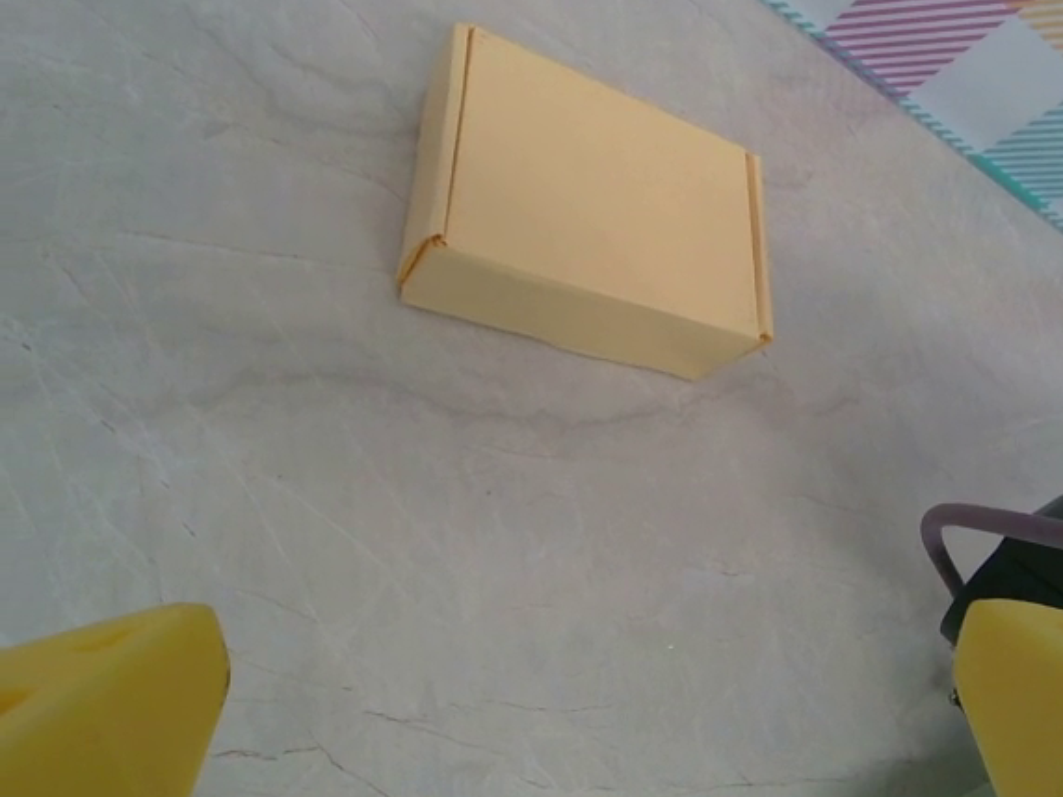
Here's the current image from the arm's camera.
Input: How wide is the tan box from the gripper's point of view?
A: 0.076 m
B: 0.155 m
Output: B
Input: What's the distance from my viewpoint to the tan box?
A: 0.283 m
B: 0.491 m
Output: A
